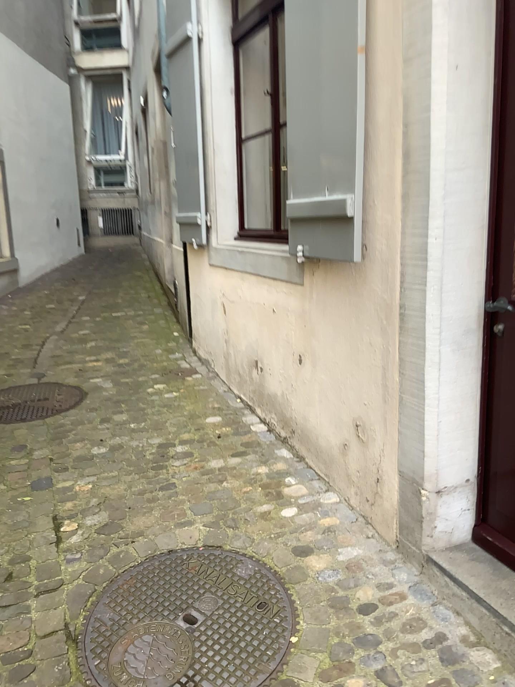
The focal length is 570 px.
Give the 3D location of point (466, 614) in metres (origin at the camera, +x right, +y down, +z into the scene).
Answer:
(0.68, 0.90, 1.84)

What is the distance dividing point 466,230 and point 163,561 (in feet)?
5.27

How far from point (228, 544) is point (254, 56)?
10.3ft

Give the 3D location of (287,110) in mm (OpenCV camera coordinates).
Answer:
(127, -934, 2365)

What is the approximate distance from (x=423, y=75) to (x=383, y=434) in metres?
1.24

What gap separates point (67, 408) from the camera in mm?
3557

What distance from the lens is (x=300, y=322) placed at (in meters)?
2.71

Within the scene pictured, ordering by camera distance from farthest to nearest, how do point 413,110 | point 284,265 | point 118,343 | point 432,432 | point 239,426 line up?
1. point 118,343
2. point 239,426
3. point 284,265
4. point 432,432
5. point 413,110

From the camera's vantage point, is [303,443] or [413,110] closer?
[413,110]

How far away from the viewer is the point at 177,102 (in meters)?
3.90

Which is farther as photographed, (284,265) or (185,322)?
(185,322)

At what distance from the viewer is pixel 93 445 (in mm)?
3051

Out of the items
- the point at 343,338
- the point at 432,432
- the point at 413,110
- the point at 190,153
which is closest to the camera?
the point at 413,110

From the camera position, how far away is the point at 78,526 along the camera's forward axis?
2.38 meters

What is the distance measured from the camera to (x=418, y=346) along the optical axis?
189 centimetres

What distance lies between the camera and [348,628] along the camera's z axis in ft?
6.02

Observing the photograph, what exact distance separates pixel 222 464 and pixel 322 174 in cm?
146

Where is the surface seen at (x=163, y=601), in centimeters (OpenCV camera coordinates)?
(-32, 92, 198)

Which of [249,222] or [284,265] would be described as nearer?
[284,265]

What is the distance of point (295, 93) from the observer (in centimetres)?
232

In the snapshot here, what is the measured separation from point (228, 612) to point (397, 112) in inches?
68.8

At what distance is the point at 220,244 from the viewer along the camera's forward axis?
3.68 m

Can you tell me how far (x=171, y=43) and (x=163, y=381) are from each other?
228 centimetres
